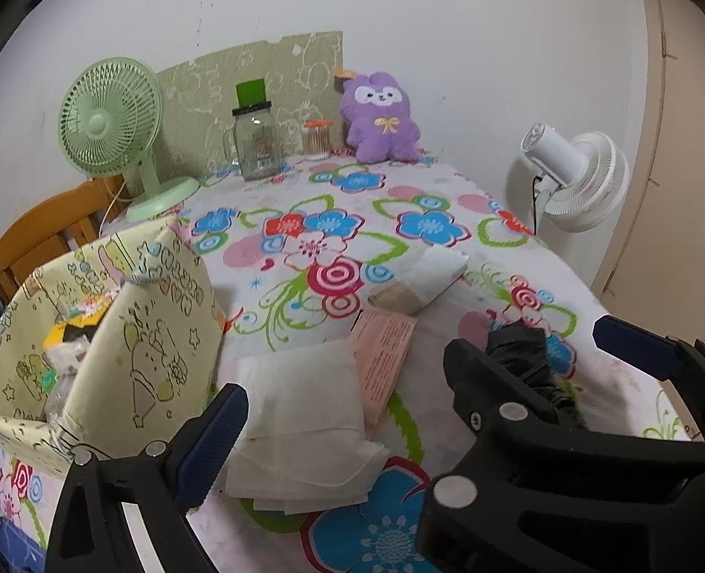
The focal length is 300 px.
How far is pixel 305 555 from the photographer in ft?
0.324

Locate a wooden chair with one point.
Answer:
(43, 241)

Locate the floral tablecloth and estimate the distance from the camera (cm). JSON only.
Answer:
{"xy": [411, 192], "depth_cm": 39.7}

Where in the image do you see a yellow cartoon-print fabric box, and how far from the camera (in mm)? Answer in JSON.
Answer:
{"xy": [121, 352], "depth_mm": 95}

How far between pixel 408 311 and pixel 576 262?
1172 mm

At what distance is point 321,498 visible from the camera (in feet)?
0.352

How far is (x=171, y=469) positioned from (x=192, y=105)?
69.7 cm

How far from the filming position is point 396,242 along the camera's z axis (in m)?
0.296

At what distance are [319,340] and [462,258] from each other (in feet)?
0.437

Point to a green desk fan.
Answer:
[116, 129]

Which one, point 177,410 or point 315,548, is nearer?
point 315,548

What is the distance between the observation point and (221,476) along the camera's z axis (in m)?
0.132

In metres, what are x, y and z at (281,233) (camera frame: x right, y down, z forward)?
(-0.081, -0.061, 0.330)

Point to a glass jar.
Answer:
(256,144)

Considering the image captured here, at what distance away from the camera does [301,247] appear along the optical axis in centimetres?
30.0

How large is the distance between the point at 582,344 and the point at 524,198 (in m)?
0.759

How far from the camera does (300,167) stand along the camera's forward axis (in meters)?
0.532

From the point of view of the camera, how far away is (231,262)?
0.968 ft

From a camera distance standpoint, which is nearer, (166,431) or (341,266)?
(166,431)

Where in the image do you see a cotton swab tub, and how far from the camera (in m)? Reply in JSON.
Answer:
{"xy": [316, 141], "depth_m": 0.537}

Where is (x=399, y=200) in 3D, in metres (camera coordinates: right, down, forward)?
(0.061, -0.113, 0.376)

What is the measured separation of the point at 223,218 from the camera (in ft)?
1.267

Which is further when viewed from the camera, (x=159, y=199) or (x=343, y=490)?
(x=159, y=199)
